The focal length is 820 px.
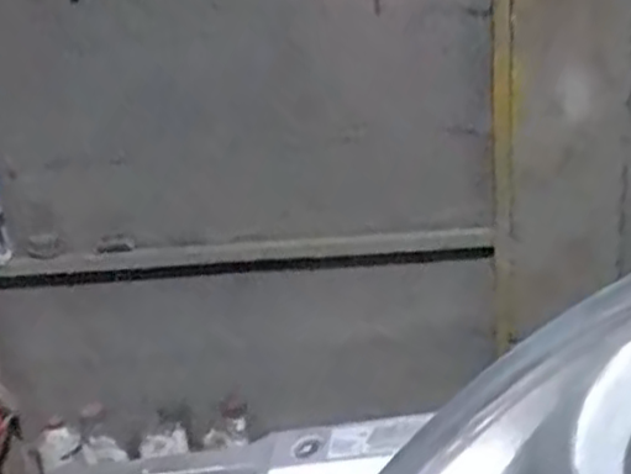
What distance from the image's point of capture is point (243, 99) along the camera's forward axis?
1272mm

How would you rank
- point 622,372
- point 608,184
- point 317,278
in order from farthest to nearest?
point 317,278 > point 608,184 > point 622,372

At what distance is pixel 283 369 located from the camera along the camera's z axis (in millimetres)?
1398

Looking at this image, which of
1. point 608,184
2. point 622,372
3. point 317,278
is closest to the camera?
point 622,372

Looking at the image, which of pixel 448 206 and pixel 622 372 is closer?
pixel 622 372

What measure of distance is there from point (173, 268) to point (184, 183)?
0.494 feet

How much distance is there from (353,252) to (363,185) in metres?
0.110

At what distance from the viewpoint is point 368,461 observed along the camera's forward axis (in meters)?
0.534

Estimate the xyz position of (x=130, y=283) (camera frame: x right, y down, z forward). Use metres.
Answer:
(-0.311, 0.078, 1.371)

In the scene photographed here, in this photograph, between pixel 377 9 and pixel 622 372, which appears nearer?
pixel 622 372

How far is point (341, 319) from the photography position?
1.355 meters

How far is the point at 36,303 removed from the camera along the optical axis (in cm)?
136.7

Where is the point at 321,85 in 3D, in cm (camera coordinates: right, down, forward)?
(1.0, -23.6, 128.4)

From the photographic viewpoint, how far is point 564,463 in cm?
36.7

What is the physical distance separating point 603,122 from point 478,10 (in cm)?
24.4

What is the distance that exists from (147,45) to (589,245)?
0.730 metres

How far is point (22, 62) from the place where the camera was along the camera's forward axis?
1.272 metres

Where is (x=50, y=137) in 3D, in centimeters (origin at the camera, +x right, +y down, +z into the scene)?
(-42.3, -15.8, 130.5)

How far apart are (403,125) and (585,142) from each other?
0.909ft

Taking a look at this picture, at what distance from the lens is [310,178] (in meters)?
1.307

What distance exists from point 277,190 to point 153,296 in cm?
28.9

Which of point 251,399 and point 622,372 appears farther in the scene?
point 251,399

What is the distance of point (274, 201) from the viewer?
4.284 ft
